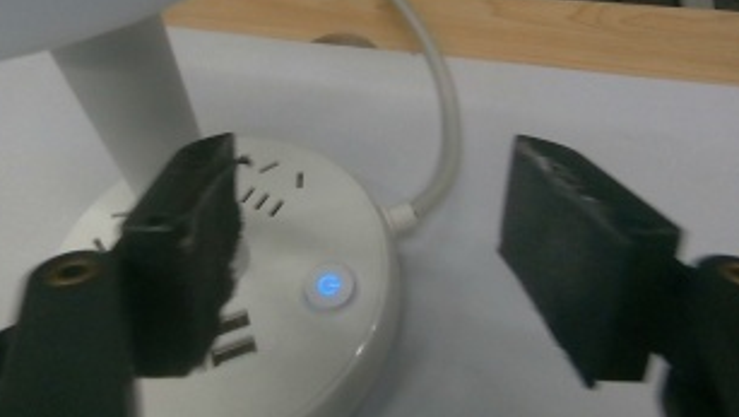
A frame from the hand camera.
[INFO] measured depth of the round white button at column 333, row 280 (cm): 16.2
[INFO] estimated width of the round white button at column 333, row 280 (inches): 0.6
